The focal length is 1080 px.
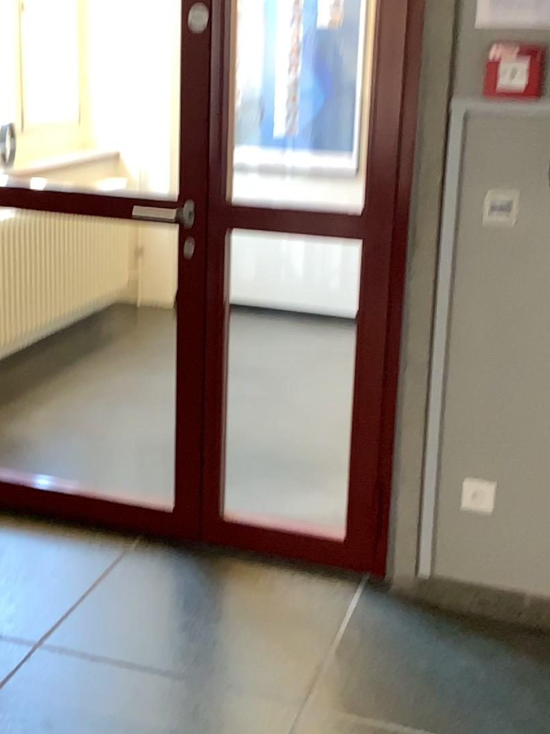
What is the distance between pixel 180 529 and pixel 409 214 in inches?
48.5

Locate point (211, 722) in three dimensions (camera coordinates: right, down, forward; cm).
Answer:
(-15, 83, 259)

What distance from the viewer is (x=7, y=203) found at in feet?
10.6

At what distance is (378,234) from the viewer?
2.94m

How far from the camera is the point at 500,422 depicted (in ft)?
9.81

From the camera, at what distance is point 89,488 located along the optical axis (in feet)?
11.9

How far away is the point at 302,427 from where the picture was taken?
4.27 metres

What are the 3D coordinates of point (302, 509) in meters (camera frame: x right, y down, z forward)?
(0.09, 0.47, 3.66)

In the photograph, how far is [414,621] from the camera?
3.05 meters

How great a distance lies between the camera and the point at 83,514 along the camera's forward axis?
3.51 m

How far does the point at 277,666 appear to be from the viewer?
2820 mm

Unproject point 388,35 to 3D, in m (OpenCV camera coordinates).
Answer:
(0.30, -0.87, 2.81)

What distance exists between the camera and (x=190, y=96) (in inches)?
119
